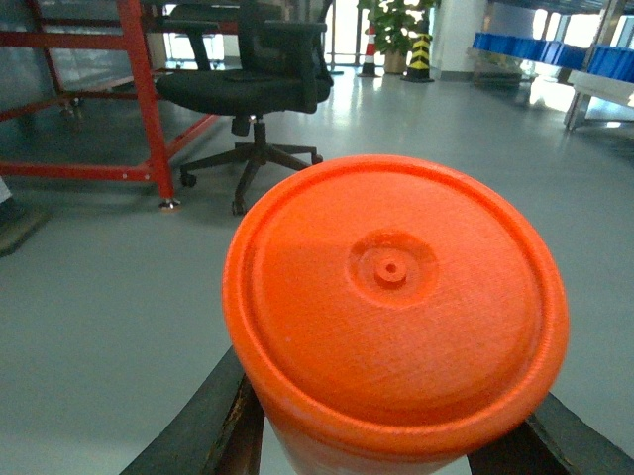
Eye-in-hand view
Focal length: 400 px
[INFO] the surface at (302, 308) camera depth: 6.1 cm.
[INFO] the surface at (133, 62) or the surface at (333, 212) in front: The surface at (333, 212).
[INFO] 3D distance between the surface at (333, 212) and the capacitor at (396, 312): 1.9 cm.
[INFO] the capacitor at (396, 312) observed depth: 6.1 cm.
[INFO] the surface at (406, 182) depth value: 6.6 cm.
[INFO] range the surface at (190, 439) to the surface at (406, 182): 5.4 cm.
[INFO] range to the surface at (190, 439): 6.2 cm.
